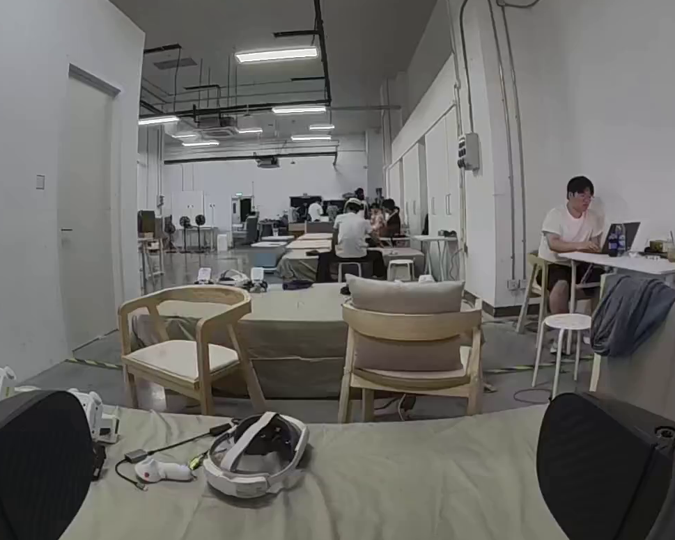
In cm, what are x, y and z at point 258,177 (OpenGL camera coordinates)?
(-159.3, 184.9, -767.0)

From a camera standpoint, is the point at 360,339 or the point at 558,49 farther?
the point at 558,49

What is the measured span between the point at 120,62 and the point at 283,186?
481.6cm

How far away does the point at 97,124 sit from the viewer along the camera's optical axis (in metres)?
2.852

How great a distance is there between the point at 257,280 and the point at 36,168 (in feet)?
5.983

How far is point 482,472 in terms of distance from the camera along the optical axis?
80.6cm

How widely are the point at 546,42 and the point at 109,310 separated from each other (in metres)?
4.901

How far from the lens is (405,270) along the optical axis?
16.739ft

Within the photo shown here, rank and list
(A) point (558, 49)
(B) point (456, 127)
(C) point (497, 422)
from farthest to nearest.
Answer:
1. (B) point (456, 127)
2. (A) point (558, 49)
3. (C) point (497, 422)

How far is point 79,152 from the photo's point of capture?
2646 mm

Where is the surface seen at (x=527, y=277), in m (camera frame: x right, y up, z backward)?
(1.821, -0.114, -3.553)

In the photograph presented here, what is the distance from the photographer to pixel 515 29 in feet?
10.693

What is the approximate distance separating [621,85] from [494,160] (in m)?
1.444

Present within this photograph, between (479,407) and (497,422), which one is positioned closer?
(497,422)

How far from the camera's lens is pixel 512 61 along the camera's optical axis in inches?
130.51

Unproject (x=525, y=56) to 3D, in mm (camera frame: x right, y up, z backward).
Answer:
(1932, 2061, -3292)

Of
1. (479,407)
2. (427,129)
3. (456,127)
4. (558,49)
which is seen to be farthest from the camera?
(427,129)

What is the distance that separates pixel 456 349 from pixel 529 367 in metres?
1.381

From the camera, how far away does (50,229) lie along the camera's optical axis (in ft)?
7.596

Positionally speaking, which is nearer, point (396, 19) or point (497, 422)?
point (497, 422)

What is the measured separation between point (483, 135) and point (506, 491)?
142.57 inches

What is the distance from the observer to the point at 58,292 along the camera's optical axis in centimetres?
243.1

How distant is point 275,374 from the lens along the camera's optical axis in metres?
2.159
